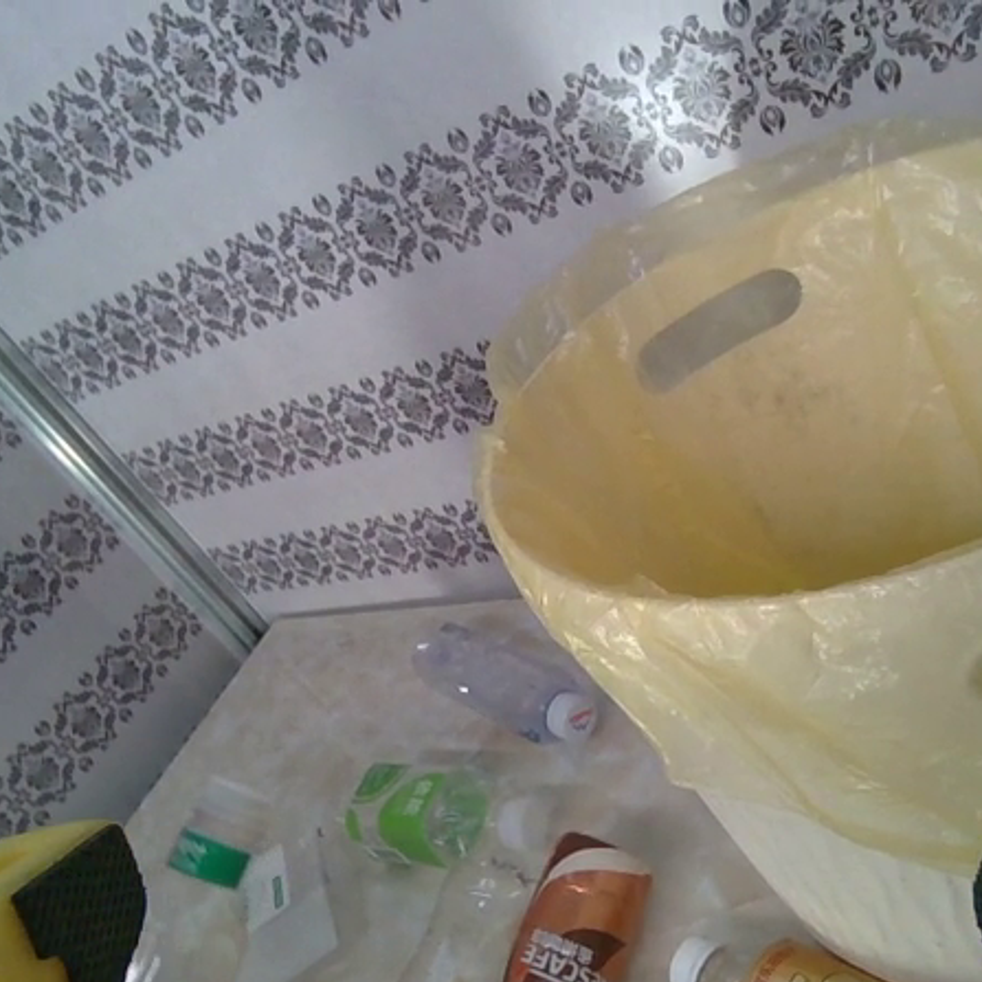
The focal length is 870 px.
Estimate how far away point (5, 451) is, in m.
0.808
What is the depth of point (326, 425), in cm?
73.8
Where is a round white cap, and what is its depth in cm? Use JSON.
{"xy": [684, 967], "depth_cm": 40.9}
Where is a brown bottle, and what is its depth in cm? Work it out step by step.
Position in the image: (578, 934)
Endpoints: (517, 936), (622, 973)
Size in the image = √((622 − 517)² + (973 − 936)²) = 111 px
Physical size ≈ 5.8 cm
Depth = focal length × physical size / size in the image = 870 × 5.8 / 111 = 45.5 cm
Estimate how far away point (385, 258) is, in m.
0.601
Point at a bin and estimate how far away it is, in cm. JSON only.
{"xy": [871, 460], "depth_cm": 44.3}
